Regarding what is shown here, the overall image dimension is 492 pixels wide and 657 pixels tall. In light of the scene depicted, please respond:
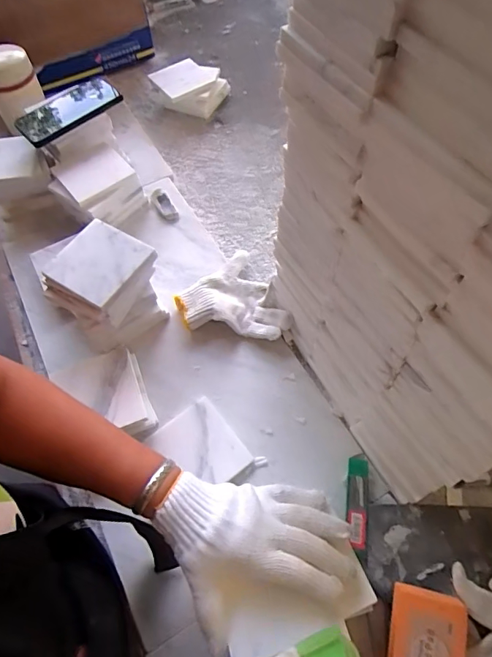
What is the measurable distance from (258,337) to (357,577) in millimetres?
304

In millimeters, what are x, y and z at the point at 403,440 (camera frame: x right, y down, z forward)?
(162, 115, 472)

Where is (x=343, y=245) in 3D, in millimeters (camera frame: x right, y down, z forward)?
(87, -75, 400)

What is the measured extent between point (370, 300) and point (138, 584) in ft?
1.255

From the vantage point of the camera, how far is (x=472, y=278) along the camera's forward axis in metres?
0.277

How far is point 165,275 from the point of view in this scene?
0.688m

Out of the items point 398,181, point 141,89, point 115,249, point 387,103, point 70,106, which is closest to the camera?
point 387,103

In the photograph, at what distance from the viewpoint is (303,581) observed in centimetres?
39.9

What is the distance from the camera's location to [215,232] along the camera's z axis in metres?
0.739

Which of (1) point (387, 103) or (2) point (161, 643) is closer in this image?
(1) point (387, 103)

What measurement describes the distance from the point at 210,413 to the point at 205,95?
2.061ft

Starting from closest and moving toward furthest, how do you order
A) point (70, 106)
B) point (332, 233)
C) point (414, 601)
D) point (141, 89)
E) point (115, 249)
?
point (332, 233) < point (414, 601) < point (115, 249) < point (70, 106) < point (141, 89)

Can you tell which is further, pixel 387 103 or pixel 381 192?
pixel 381 192

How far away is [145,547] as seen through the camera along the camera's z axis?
0.504 m

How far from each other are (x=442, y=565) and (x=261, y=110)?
0.822 m

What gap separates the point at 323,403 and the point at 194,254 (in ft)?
1.002

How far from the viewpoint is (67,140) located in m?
0.706

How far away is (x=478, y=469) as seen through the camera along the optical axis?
382mm

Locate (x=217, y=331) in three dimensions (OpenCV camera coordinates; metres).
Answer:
(-0.041, 0.003, 0.641)

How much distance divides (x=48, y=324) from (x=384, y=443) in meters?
0.488

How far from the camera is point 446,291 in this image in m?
0.308

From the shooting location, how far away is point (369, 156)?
30.5 centimetres

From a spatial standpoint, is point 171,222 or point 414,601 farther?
point 171,222
